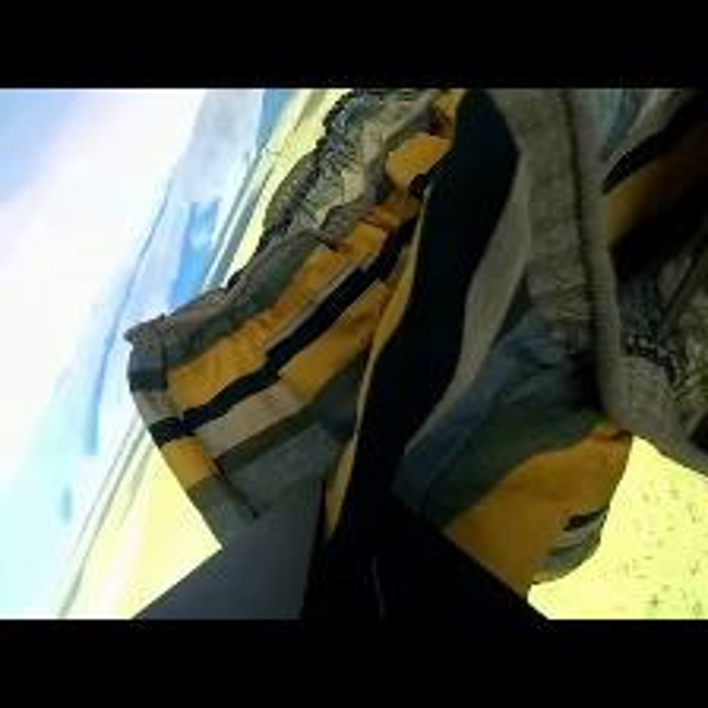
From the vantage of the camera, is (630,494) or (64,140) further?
(64,140)

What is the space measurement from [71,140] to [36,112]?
42 millimetres

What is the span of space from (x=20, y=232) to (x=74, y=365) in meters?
0.12

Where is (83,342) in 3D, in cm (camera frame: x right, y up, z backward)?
(-16.3, 1.7, -50.2)

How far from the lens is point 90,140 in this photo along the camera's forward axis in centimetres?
56.5

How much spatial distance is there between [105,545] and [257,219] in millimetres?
238

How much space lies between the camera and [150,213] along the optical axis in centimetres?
53.7

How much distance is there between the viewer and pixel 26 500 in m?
0.46

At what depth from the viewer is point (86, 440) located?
476 millimetres

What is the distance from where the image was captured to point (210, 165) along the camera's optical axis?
549 millimetres

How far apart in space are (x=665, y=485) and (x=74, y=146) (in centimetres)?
46.2

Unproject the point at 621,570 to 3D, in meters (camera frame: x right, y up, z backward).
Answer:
(0.154, -0.107, -0.402)

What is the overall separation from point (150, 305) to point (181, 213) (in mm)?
73

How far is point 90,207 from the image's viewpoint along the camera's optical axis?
543mm

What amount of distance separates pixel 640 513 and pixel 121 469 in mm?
301

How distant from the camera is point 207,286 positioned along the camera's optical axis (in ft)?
1.68

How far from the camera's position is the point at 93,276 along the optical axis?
521 mm

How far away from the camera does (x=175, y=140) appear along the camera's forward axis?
56.0cm

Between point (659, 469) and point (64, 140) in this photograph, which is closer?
point (659, 469)

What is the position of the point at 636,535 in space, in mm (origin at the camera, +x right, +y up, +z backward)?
(164, -90, -405)
